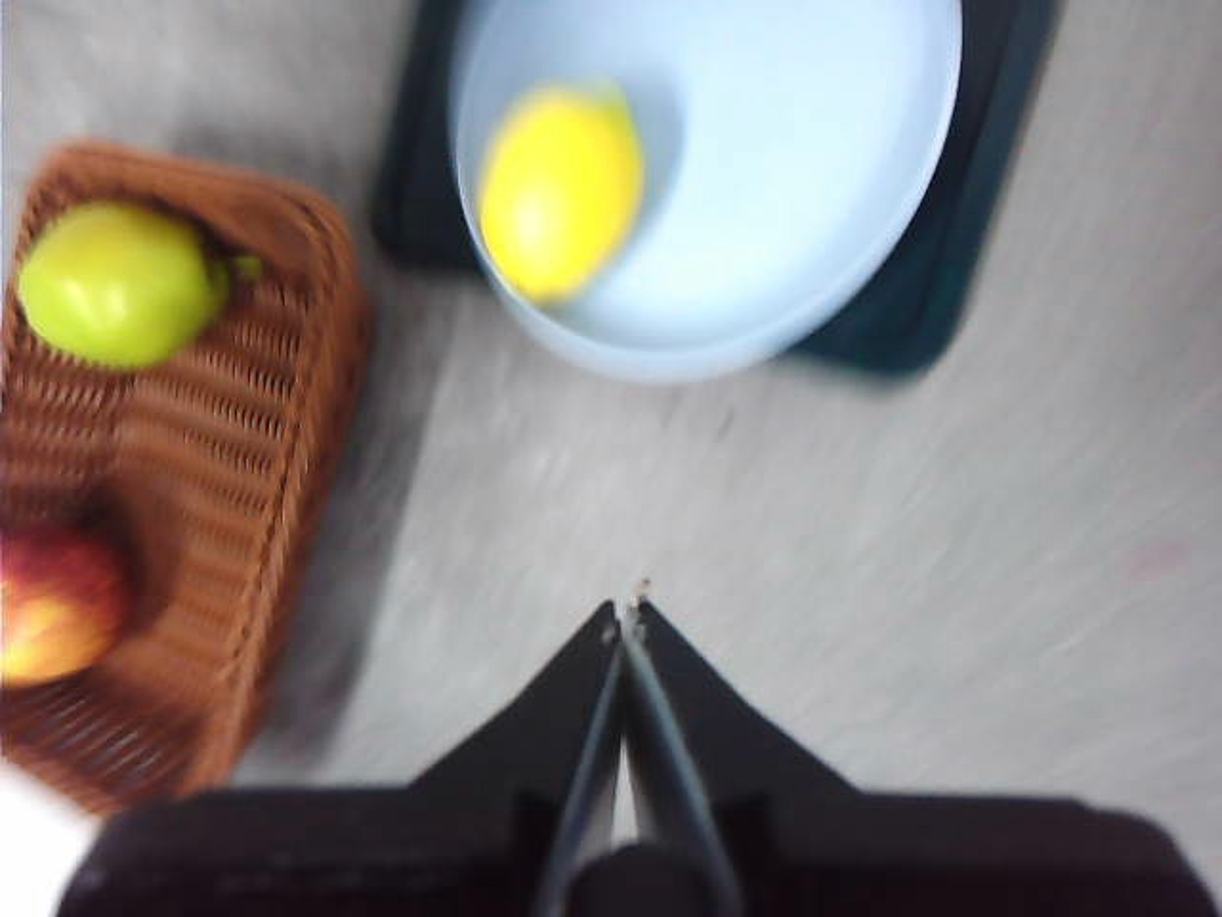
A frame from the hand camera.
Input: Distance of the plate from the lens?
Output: 33 cm
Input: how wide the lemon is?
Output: 6 cm
